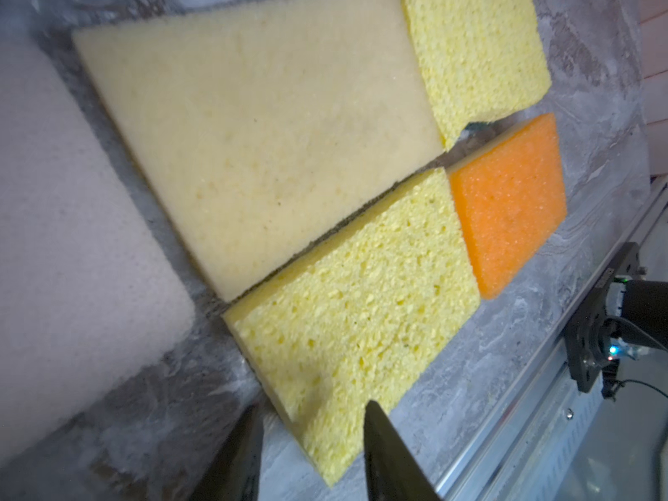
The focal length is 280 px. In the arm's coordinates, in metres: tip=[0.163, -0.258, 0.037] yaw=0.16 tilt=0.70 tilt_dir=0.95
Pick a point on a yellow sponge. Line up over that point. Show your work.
Yellow sponge: at (340, 330)
Where the gripper would land: (303, 406)
Gap right in the picture ≈ 0.016 m
Gap up in the picture ≈ 0.024 m
Picture right, in the arm's axes = (cos(yaw), sin(yaw)) = (cos(0.16), sin(0.16)) = (0.987, 0.159)
Picture up, in the arm's axes = (-sin(yaw), cos(yaw)) = (-0.159, 0.987)
Move = gap right × picture right + gap up × picture up = 0.016 × (0.987, 0.159) + 0.024 × (-0.159, 0.987) = (0.012, 0.026) m
Target = tip + move = (0.163, -0.258) + (0.012, 0.026) = (0.175, -0.232) m
Distance to move = √(0.012² + 0.026²) = 0.029 m
Already lined up (within 0.02 m)? 0.029 ≥ 0.02, so no
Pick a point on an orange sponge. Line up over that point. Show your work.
Orange sponge: at (508, 190)
Where the gripper would land: (303, 406)
Gap right in the picture ≈ 0.128 m
Gap up in the picture ≈ 0.085 m
Picture right, in the arm's axes = (cos(yaw), sin(yaw)) = (cos(0.16), sin(0.16)) = (0.987, 0.159)
Picture up, in the arm's axes = (-sin(yaw), cos(yaw)) = (-0.159, 0.987)
Move = gap right × picture right + gap up × picture up = 0.128 × (0.987, 0.159) + 0.085 × (-0.159, 0.987) = (0.113, 0.104) m
Target = tip + move = (0.163, -0.258) + (0.113, 0.104) = (0.276, -0.154) m
Distance to move = √(0.113² + 0.104²) = 0.154 m
Already lined up (within 0.02 m)? 0.154 ≥ 0.02, so no
